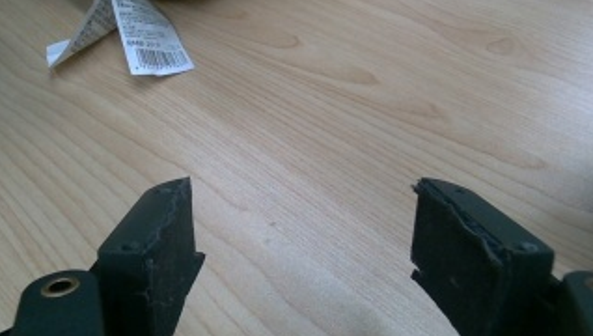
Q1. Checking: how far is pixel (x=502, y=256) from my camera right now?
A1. 71mm.

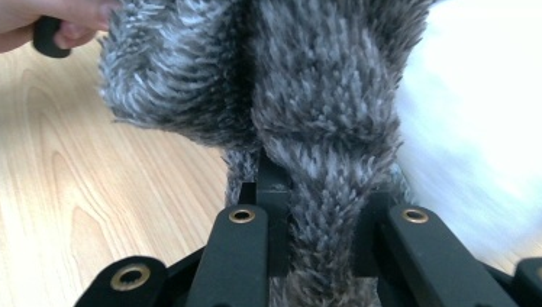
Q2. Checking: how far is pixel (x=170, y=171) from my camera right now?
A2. 237mm.

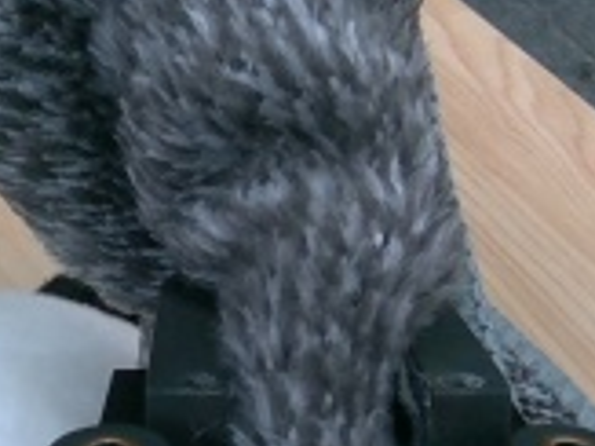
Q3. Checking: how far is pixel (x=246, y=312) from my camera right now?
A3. 79mm.

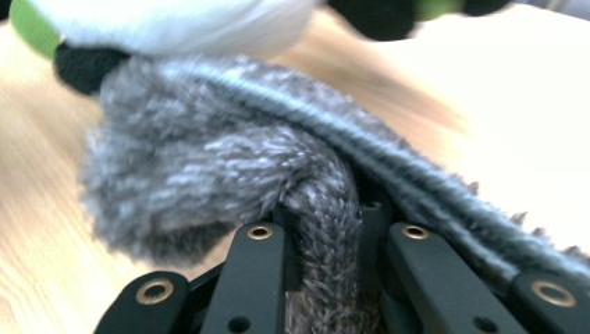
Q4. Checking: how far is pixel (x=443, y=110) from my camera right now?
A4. 223mm.

